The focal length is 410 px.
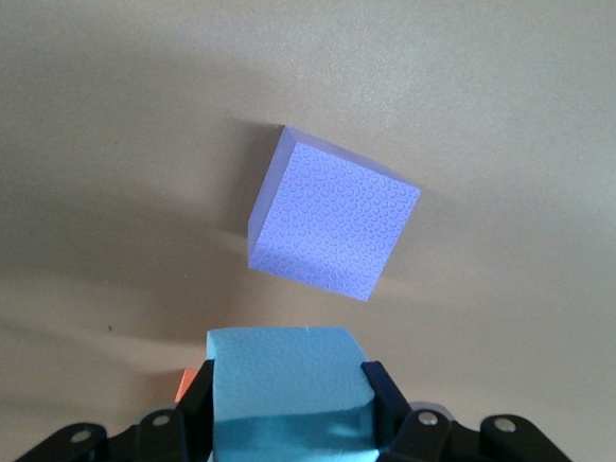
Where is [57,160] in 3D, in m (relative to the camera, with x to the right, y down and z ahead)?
(-0.124, -0.035, 0.206)

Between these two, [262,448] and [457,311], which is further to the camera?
[457,311]

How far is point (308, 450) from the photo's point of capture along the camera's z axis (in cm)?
12.5

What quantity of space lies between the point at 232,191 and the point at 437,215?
4.75 inches

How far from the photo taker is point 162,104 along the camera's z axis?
0.664 ft

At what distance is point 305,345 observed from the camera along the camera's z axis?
16.0cm

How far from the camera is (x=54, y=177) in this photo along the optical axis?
209 mm

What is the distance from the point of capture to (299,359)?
15.1cm

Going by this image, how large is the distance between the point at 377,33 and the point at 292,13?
0.044m

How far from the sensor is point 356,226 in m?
0.173

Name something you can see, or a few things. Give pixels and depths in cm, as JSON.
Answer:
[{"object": "small light sky-blue matte cube", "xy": [288, 394], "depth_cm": 13.2}]

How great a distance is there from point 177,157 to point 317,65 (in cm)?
8.5

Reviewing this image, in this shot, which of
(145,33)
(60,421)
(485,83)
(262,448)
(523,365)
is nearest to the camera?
(262,448)

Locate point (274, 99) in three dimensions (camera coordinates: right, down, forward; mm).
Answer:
(-17, -67, 208)

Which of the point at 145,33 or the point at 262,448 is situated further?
the point at 145,33

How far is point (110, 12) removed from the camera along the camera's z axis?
186 mm

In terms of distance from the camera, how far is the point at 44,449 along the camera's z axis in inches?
4.07

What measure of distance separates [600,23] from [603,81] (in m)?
0.031
